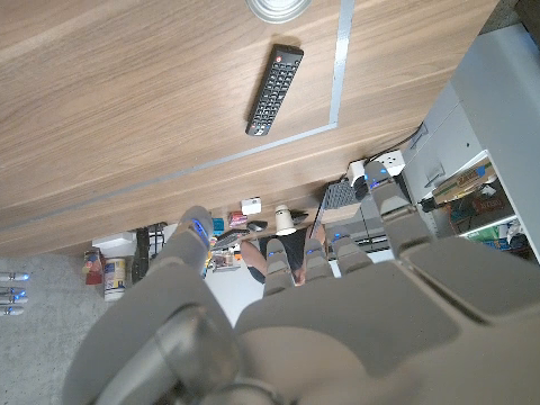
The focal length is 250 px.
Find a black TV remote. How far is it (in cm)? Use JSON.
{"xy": [287, 55], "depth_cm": 35.7}
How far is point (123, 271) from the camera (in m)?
1.425
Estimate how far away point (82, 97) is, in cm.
38.4
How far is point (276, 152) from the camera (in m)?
0.617
